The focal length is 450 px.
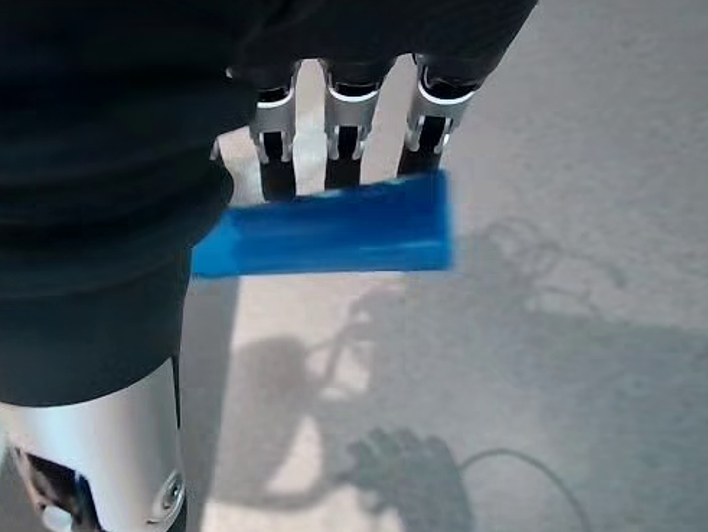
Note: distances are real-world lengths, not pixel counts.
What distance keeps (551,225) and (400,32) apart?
0.493 metres

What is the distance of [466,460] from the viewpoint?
0.430 m

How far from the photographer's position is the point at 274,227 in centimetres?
17.4

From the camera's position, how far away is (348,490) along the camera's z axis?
1.397ft

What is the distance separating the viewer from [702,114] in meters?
0.568

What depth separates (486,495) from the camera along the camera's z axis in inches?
16.34

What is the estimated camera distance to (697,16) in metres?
0.643

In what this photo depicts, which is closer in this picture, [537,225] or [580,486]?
[580,486]

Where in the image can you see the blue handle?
(333,234)

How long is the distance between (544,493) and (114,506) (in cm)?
40.6

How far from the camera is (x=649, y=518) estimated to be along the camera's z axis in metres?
0.395

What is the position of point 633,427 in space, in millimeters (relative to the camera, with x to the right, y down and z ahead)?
(242, 143, 429)

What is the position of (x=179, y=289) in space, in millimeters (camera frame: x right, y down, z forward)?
(-36, 5, 90)

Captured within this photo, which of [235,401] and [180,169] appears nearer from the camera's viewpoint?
[180,169]

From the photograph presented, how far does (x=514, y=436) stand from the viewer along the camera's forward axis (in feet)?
1.431

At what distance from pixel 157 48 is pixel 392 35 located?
0.146 ft

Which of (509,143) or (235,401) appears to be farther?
(509,143)

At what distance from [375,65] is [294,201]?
0.056 metres
